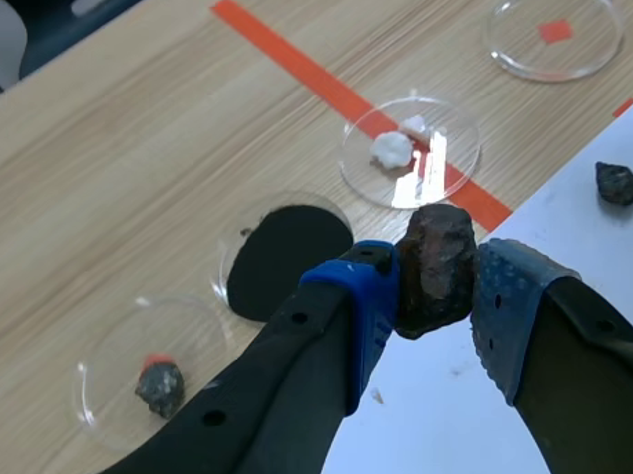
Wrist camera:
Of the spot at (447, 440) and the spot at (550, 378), the spot at (550, 378) is higher.
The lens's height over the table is 281 mm.
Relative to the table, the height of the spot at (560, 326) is 178 mm.
